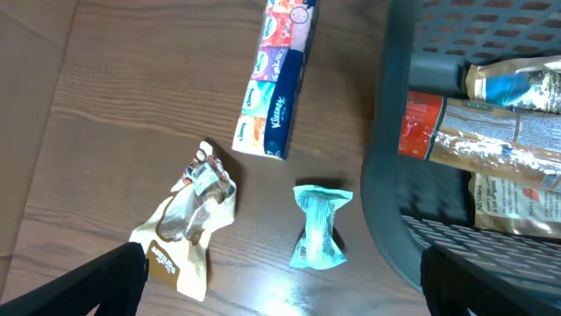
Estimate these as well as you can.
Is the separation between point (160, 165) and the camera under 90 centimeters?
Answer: Yes
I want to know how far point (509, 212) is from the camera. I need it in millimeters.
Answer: About 334 millimeters from the camera.
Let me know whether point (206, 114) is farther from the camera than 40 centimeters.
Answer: Yes
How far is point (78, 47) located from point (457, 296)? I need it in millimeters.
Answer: Close to 672 millimeters.
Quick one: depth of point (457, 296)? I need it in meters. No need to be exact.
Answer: It's roughly 0.08 meters from the lens.
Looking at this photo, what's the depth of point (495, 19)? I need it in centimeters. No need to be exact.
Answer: The camera is 31 centimeters from point (495, 19).
